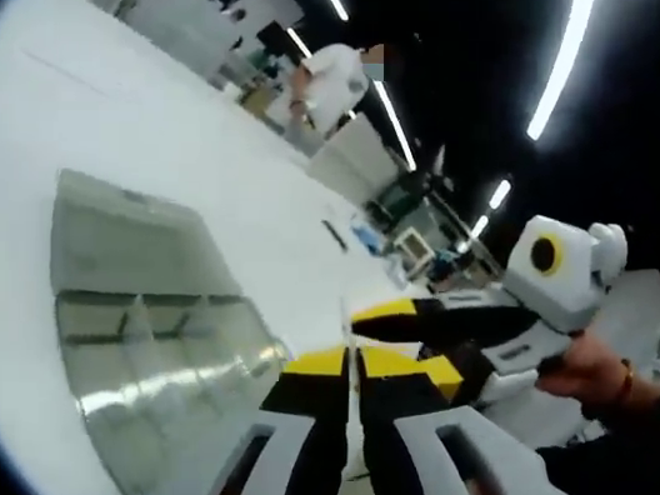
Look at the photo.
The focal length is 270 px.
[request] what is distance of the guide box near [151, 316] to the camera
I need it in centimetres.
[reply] approx. 15.2cm
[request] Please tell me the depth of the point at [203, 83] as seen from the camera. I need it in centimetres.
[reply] approx. 79.6cm
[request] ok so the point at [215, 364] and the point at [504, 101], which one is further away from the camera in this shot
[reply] the point at [504, 101]
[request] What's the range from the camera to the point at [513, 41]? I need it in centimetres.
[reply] approx. 153.8cm
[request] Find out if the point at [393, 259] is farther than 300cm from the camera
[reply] no
